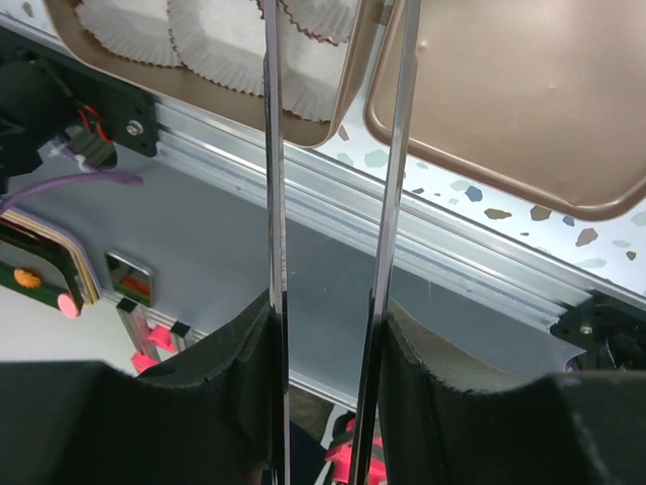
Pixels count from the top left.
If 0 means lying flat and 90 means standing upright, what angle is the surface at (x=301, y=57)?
~10 deg
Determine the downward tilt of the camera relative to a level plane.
~37 deg
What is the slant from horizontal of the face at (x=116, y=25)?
~64 deg
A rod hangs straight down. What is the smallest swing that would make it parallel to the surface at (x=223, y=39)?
~87 deg
